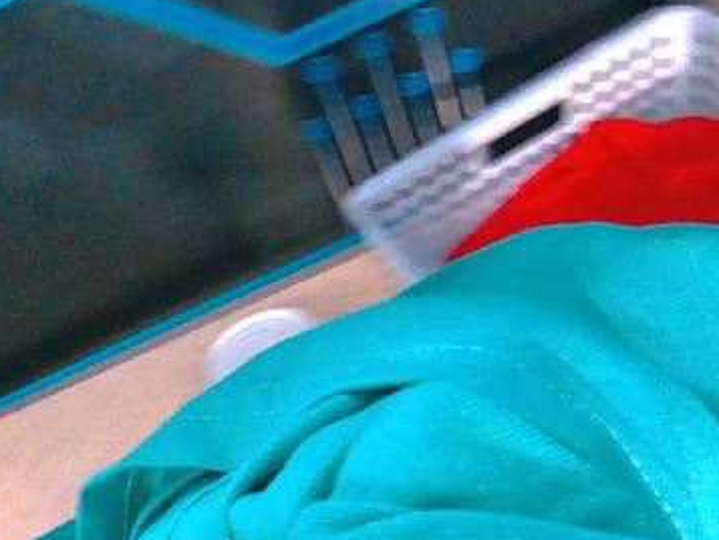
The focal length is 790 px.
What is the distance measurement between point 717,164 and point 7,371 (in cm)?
51.9

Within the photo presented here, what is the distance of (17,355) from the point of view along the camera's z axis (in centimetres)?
58.9

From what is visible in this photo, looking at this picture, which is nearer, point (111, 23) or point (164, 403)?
point (111, 23)

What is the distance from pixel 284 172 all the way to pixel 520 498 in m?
0.49

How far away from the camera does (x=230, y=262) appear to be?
597 mm

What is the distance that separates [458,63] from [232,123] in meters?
0.16

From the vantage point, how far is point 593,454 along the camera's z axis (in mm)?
102

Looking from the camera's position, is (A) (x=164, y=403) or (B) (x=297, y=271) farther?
(B) (x=297, y=271)

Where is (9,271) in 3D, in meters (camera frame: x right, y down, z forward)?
(-0.249, 0.001, 0.545)

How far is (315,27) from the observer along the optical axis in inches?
20.05

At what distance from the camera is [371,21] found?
0.52 meters

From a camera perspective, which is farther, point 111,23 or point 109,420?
point 109,420

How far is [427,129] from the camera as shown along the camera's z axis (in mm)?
579

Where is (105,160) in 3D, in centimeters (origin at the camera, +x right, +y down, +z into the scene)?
(-16.8, -7.2, 51.9)

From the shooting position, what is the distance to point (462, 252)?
52.2 centimetres

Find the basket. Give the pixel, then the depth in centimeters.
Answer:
(544,152), 53.7 centimeters

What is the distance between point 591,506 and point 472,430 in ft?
0.06

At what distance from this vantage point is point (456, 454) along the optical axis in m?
0.10
